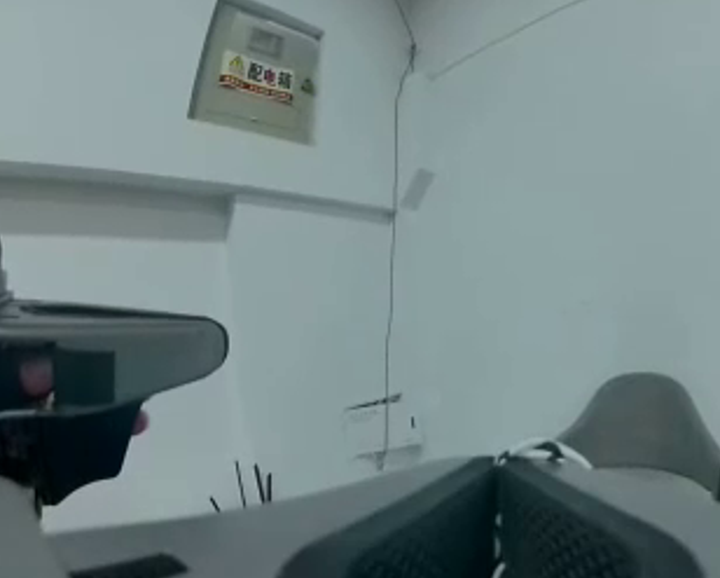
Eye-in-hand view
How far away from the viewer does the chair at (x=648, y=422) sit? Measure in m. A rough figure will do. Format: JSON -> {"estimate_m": 0.7}
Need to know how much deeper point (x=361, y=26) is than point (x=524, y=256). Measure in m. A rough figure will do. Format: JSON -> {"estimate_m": 0.5}
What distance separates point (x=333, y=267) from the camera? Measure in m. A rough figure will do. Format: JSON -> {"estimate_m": 1.4}
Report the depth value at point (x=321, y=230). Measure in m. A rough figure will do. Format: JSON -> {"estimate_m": 1.4}
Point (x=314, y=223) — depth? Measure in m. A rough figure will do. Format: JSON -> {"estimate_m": 1.4}
